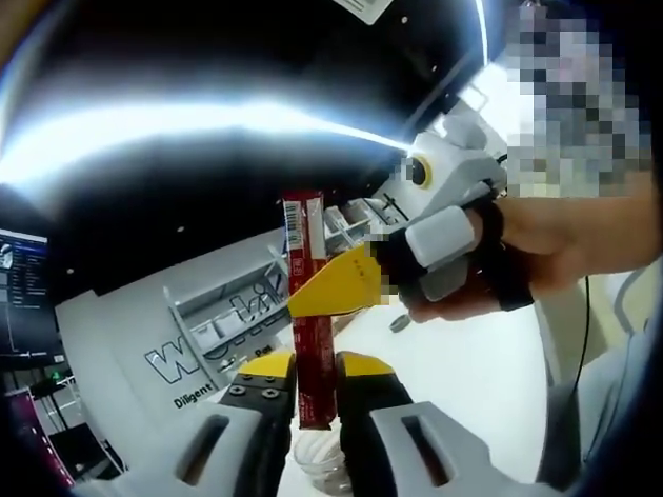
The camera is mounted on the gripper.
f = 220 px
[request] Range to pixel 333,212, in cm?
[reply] In this image, the depth of pixel 333,212 is roughly 431.9 cm.
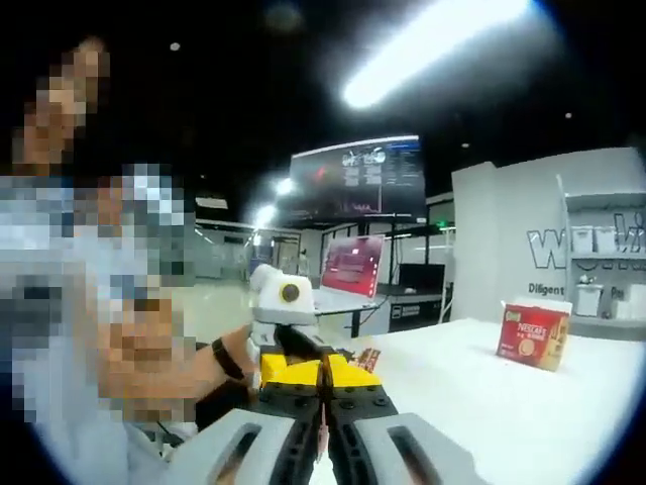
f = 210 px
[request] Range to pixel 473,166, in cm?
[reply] In this image, the depth of pixel 473,166 is roughly 226.2 cm.
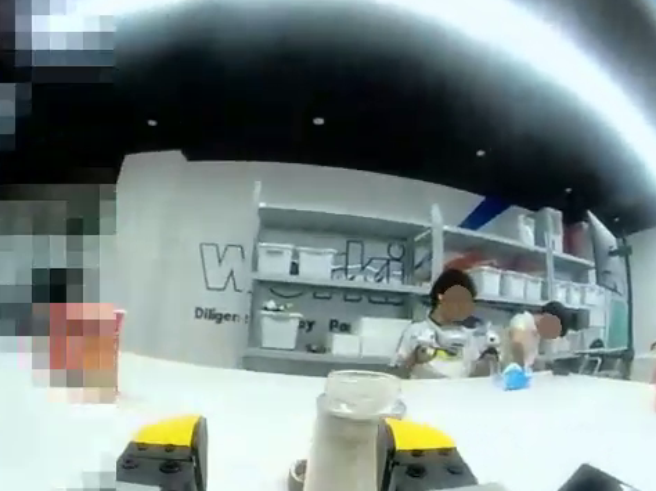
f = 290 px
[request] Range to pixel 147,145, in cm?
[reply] In this image, the depth of pixel 147,145 is roughly 258.8 cm.
